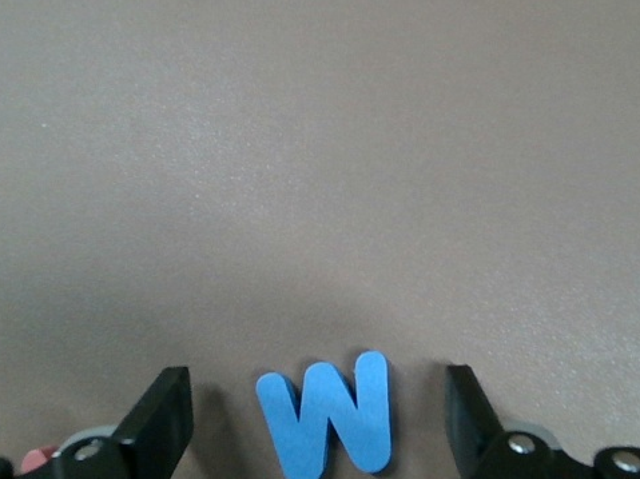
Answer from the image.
[INFO] the small blue letter camera depth: 15cm
[INFO] the small blue letter side relative to gripper (left/right): right
